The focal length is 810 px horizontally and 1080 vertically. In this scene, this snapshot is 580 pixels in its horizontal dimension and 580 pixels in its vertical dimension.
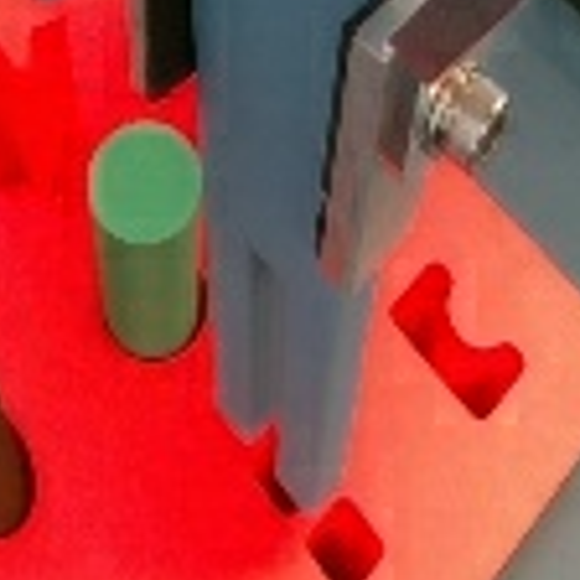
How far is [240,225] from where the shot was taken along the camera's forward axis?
17.6 cm

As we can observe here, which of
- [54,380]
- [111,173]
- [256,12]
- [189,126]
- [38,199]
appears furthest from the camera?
[189,126]

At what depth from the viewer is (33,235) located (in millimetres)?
275

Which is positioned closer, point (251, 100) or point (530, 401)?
point (251, 100)

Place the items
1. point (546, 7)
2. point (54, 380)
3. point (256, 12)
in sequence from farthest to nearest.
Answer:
point (546, 7) → point (54, 380) → point (256, 12)

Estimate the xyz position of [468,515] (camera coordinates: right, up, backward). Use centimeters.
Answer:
(5.4, -5.2, -25.5)

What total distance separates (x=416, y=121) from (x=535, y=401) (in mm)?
175

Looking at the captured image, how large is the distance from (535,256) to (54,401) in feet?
0.560

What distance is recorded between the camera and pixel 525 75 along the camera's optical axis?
0.399 metres

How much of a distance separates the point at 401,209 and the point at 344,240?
1.0cm

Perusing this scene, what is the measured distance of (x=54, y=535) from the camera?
23.7 centimetres

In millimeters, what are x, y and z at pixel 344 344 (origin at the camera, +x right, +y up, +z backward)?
(11, -9, -176)

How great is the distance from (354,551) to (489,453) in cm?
4.9

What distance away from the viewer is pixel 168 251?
22.7 cm

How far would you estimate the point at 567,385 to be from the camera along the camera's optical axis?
27.7 centimetres

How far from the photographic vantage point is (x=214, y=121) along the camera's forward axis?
0.530 feet

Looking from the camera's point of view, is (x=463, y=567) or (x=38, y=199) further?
(x=38, y=199)

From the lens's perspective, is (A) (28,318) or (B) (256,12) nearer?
(B) (256,12)

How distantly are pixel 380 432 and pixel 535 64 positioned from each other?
0.202 m

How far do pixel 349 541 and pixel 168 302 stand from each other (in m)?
0.085

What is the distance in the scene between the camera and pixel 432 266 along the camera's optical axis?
11.46 inches

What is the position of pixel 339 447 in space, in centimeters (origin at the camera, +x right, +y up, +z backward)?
(1.2, -3.0, -20.8)

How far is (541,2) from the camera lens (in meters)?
0.419
